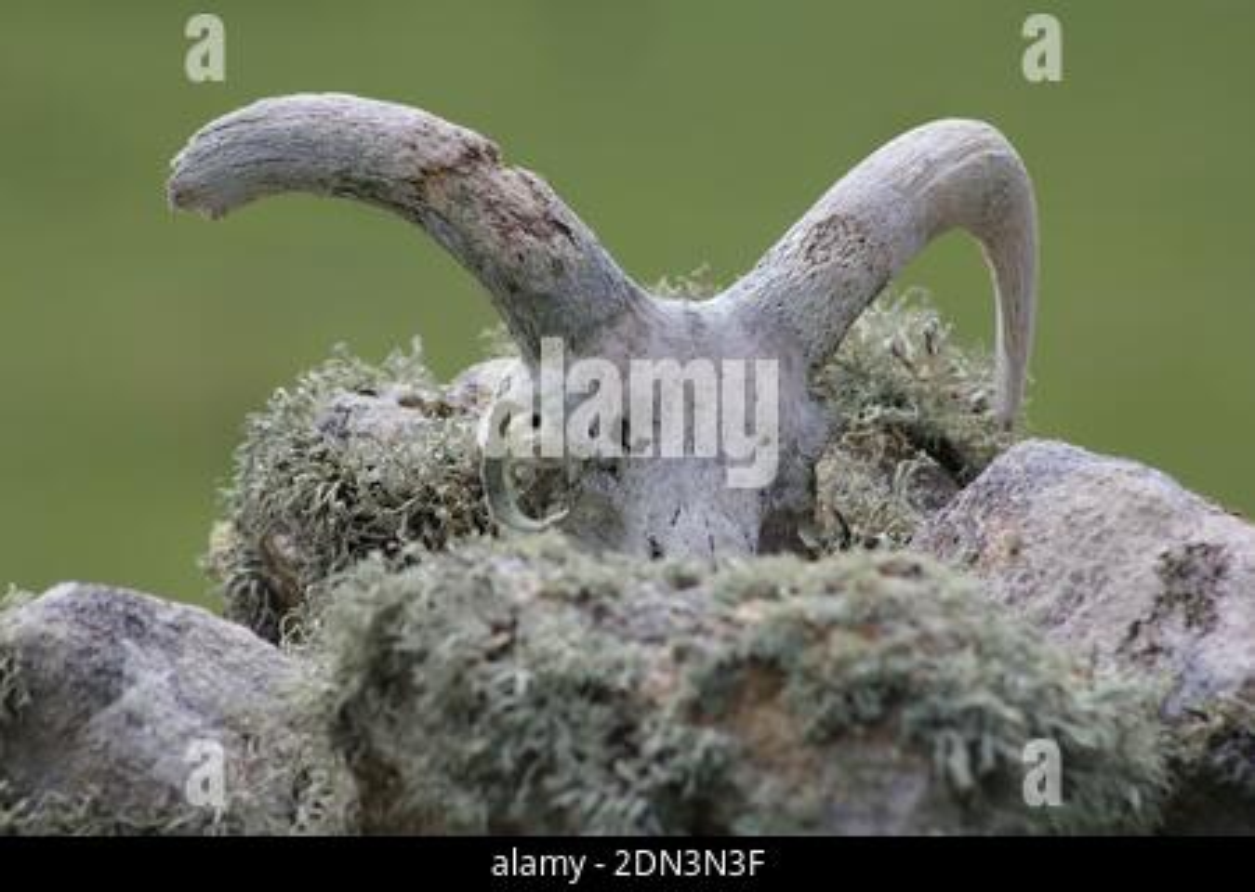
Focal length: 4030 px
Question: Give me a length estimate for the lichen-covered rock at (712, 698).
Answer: ~31 cm

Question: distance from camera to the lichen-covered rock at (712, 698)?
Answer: ~151 cm

